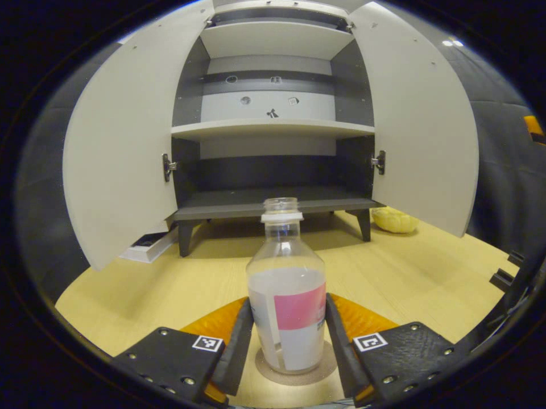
larger camera distance the pale wooden desk @ x=419, y=272 or the spot at pixel x=290, y=241 ... pale wooden desk @ x=419, y=272
larger camera distance the spot at pixel x=420, y=148 or the flat white box @ x=149, y=245 ... flat white box @ x=149, y=245
larger camera distance the spot at pixel x=377, y=93 or the spot at pixel x=151, y=213 ... spot at pixel x=377, y=93
larger camera distance the spot at pixel x=438, y=199 or the spot at pixel x=223, y=131 ... spot at pixel x=223, y=131
